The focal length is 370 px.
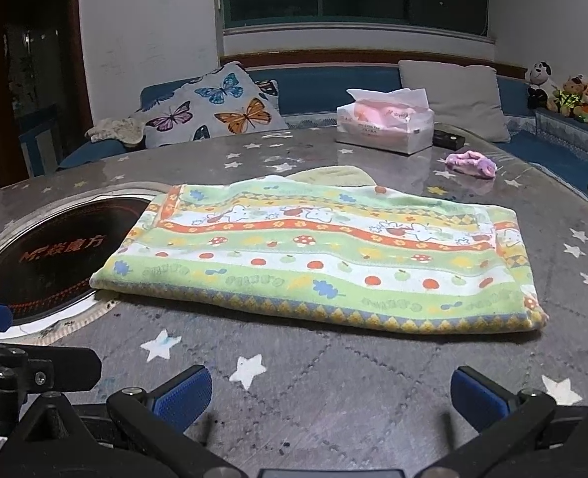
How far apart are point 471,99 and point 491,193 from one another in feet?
5.718

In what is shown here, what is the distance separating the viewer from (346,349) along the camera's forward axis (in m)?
0.191

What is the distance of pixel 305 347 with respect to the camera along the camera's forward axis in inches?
7.70

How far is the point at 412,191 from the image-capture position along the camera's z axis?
37.1 centimetres

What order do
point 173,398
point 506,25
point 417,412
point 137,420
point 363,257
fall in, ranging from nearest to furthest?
1. point 137,420
2. point 173,398
3. point 417,412
4. point 363,257
5. point 506,25

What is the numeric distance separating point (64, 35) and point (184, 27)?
100.95 inches

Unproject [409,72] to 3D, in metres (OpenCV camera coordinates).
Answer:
(0.593, -0.912, 1.783)

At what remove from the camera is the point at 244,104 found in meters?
1.601

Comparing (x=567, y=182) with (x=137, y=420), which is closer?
(x=137, y=420)

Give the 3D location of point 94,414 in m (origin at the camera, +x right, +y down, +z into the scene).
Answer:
(-0.055, 0.045, 0.081)

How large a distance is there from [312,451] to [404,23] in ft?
9.839

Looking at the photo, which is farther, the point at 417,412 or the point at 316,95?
the point at 316,95

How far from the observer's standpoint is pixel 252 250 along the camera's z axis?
242 millimetres

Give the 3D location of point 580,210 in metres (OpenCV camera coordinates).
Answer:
(0.321, -0.043, 0.327)

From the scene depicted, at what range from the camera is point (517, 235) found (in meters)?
0.258

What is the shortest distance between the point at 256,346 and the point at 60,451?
15.0cm

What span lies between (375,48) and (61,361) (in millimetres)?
2694

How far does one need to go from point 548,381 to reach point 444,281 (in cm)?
8.6

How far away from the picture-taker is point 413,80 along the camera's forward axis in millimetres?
1781

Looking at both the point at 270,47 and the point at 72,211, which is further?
the point at 270,47

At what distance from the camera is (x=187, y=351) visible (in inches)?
7.81

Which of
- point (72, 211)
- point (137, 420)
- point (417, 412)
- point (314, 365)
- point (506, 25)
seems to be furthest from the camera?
point (506, 25)

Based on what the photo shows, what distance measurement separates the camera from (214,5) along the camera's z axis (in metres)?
1.712
